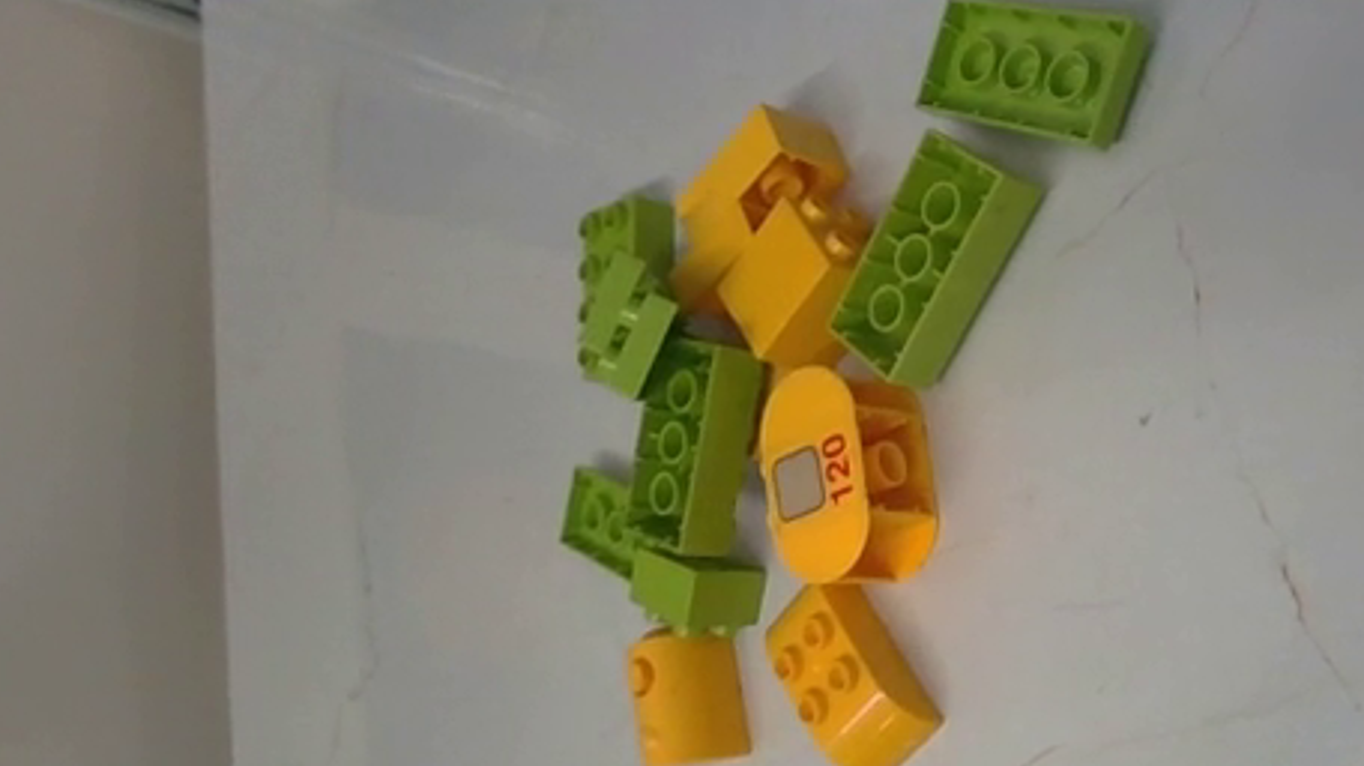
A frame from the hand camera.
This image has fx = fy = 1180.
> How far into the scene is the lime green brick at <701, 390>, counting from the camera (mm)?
I'd estimate 357 mm.
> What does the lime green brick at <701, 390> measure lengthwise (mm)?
It's 63 mm long.
